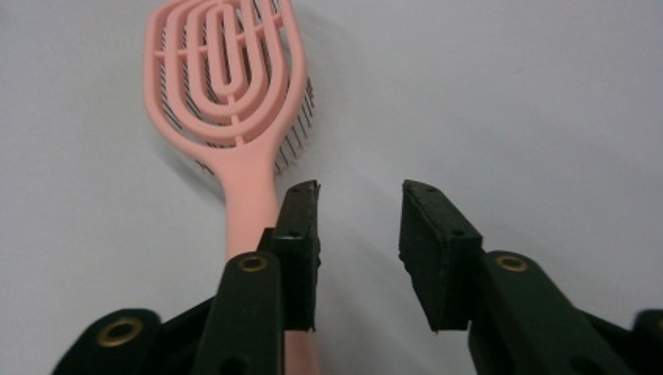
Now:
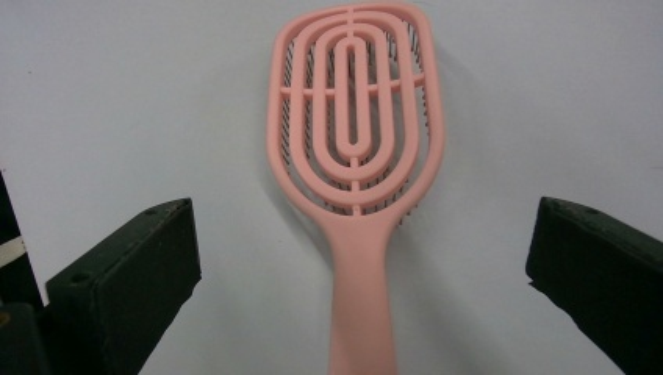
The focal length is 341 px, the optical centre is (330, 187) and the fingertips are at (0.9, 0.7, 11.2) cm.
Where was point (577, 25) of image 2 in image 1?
out of view
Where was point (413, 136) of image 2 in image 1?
[278, 64]
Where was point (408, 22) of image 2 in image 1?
out of view
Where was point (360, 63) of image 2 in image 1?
[228, 22]
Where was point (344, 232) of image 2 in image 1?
[230, 162]
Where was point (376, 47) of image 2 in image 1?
[241, 7]
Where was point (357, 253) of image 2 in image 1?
[244, 177]
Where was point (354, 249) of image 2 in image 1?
[240, 174]
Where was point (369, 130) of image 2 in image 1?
[241, 71]
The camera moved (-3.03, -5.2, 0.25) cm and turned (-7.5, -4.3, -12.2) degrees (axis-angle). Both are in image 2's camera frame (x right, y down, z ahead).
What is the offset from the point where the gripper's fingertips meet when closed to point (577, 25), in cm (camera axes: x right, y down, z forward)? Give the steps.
Same point in image 1: out of view, so can't triangulate
Depth ≈ 19.3 cm
Right of the camera = (x - centre x) · depth / focal length = (577 - 330) · 19.3 / 341 = 14.0 cm
Down from the camera = (y - centre y) · depth / focal length = (25 - 187) · 19.3 / 341 = -9.2 cm
Offset = (right, down, depth) - fingertips = (14.0, -9.2, 19.3) - (0.9, 0.7, 11.2) = (13.1, -9.9, 8.1) cm
Between the fingers? no
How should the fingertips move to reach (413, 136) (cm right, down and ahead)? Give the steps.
Same point in image 1: (278, 64)
Lens distortion: small
With the camera's turn undone = (278, 64) rotated by (7.5, 4.3, 12.2) degrees = (335, 6)
Disparity in y = 6 - 136 = -130 px
Pixels from centre = 6 - 187 = -181 px
Depth = (focal length · move down - pixels from centre · move ahead) / disparity = (341 · (-5.2) - (-181) · 0.25) / (-130) = (-1773.2 - (-45.25)) / (-130) = -1727.95 / (-130) = 13.3 cm
Right of the camera = (x - centre x) · depth / focal length = (413 - 330) · 13.3 / 341 = 3.2 cm
Down from the camera = (y - centre y) · depth / focal length = (136 - 187) · 13.3 / 341 = -2.0 cm
Offset = (right, down, depth) - fingertips = (3.2, -2.0, 13.3) - (0.9, 0.7, 11.2) = (2.3, -2.7, 2.1) cm
Between the fingers? no
